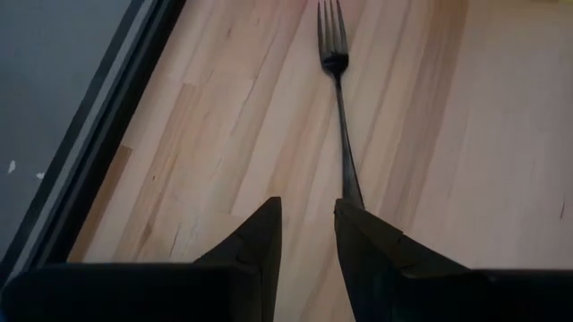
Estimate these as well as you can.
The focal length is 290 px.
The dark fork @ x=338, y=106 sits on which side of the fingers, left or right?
right
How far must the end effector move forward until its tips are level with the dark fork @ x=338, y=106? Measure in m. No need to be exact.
0.15
